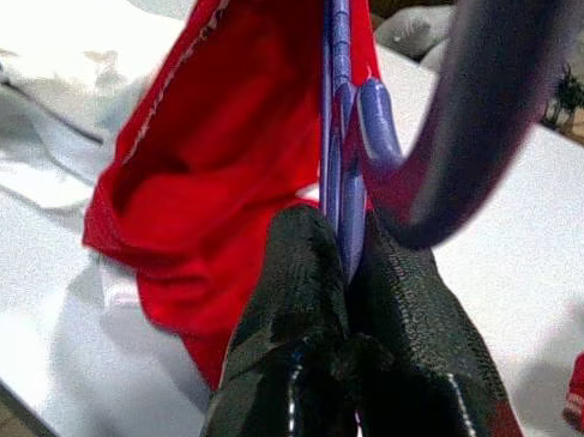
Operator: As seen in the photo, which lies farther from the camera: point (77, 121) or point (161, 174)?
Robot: In this photo, of point (77, 121) and point (161, 174), the more distant one is point (77, 121).
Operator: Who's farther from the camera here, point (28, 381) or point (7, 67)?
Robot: Comparing how far point (28, 381) and point (7, 67) are from the camera, the farther is point (7, 67).
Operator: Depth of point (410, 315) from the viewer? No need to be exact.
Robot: From the viewpoint of this photo, point (410, 315) is 6 centimetres away.
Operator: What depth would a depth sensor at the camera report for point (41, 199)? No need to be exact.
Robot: Relative to the camera, point (41, 199) sits at a depth of 30 centimetres.
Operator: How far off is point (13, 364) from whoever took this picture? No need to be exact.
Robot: Point (13, 364) appears at a camera distance of 23 centimetres.
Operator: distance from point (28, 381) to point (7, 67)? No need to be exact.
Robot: Point (28, 381) and point (7, 67) sit about 24 centimetres from each other.
